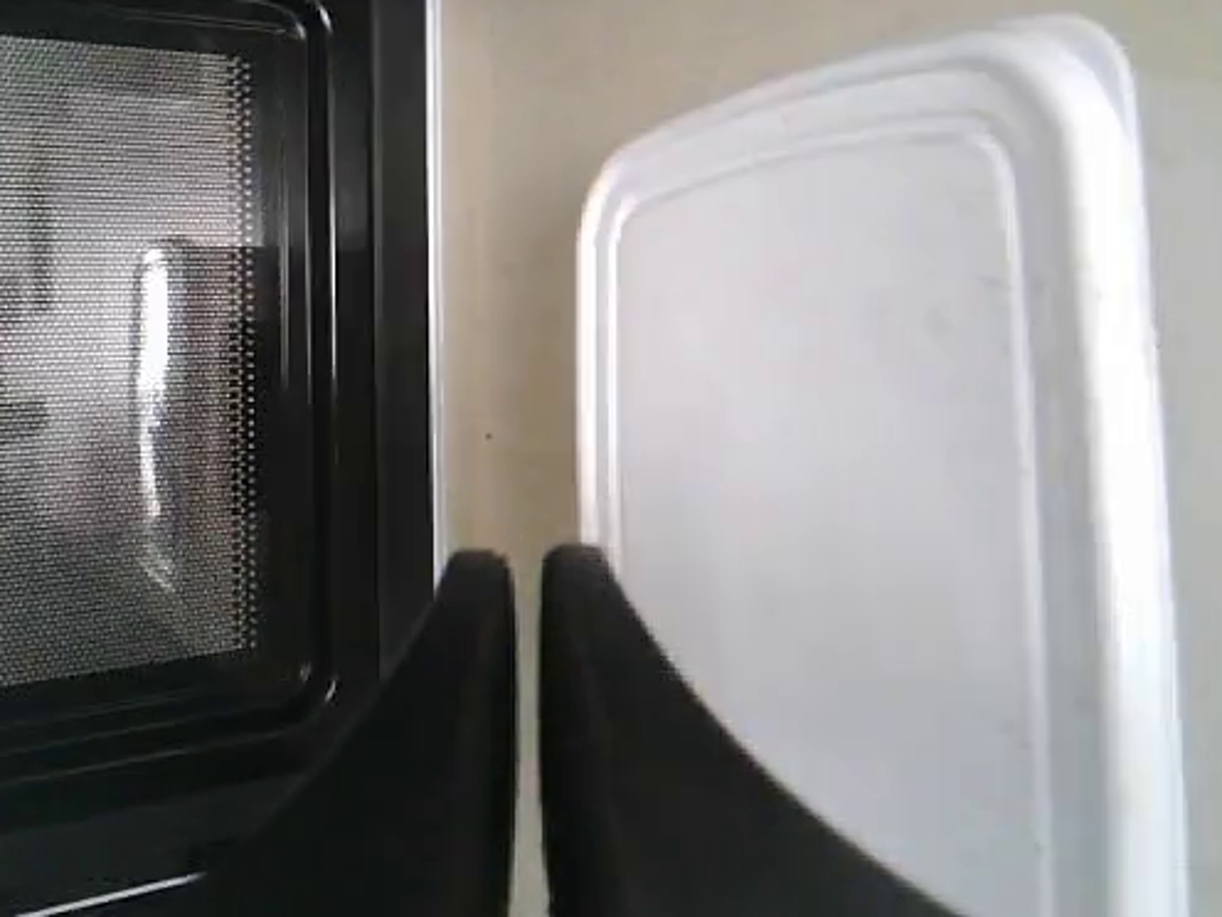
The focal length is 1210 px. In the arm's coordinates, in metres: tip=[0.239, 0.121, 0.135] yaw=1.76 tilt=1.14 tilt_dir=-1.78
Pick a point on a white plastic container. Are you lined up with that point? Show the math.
White plastic container: pixel (907, 486)
Where the gripper would land if lowered straight down: (1101, 570)
Error right in the picture ≈ -0.036 m
Error up in the picture ≈ 0.006 m
Picture right, in the arm's axes = (cos(yaw), sin(yaw)) = (cos(1.76), sin(1.76)) = (-0.188, 0.982)
Picture up, in the arm's axes = (-sin(yaw), cos(yaw)) = (-0.982, -0.188)
Move = error right * picture right + error up * picture up = -0.036 * (-0.188, 0.982) + 0.006 * (-0.982, -0.188) = (0.001, -0.036) m
New position = tip + move = (0.239, 0.121) + (0.001, -0.036) = (0.240, 0.085) m
Length of the move = sqrt(0.001^2 + (-0.036)^2) = 0.036 m
Lined up (within 0.02 m)? 0.036 >= 0.02, so no
